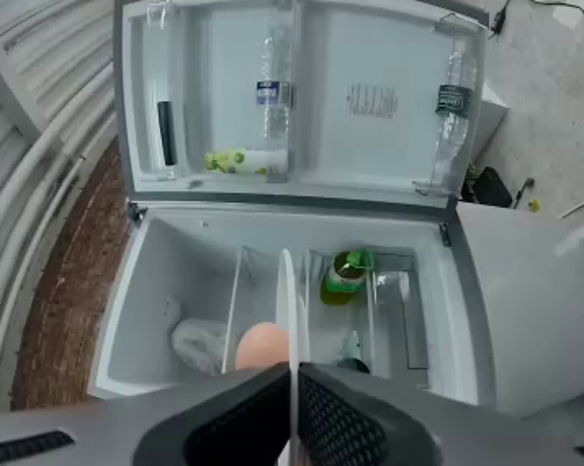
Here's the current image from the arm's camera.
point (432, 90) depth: 41 centimeters
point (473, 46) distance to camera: 35 centimeters
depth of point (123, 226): 130 centimeters
